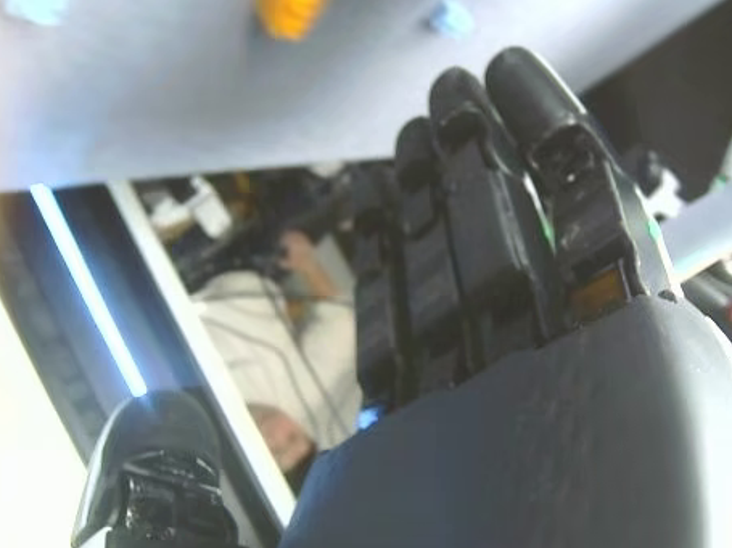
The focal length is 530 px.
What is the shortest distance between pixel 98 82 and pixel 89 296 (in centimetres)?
33.0

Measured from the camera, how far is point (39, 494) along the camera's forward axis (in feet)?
1.469

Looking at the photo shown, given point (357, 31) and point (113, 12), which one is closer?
point (113, 12)

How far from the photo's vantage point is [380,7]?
11.69 inches

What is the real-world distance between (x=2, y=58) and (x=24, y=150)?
0.232ft

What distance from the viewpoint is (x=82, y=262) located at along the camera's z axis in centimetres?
54.2

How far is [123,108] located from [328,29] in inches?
4.49

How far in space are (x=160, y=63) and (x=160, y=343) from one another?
1.180ft

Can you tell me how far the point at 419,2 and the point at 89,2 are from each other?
17.6 cm

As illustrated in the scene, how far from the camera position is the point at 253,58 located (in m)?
0.290

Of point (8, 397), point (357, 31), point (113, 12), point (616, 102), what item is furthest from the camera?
point (616, 102)

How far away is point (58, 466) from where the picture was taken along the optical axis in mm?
460

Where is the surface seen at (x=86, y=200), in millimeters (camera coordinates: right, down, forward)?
(-287, -76, 578)

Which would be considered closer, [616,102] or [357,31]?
[357,31]

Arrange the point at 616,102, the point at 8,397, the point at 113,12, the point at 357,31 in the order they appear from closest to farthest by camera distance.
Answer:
1. the point at 113,12
2. the point at 357,31
3. the point at 8,397
4. the point at 616,102

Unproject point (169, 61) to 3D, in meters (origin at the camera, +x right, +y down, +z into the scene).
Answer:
(-0.092, -0.100, 0.264)

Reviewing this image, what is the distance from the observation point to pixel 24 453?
0.451m

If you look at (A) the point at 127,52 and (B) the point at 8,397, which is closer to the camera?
(A) the point at 127,52

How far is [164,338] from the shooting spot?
0.565 metres

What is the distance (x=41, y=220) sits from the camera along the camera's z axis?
1.747ft

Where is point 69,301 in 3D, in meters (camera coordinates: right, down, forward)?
(-0.274, 0.026, 0.518)

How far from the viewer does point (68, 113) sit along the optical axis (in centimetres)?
26.6

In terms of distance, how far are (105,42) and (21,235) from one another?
35.5 centimetres
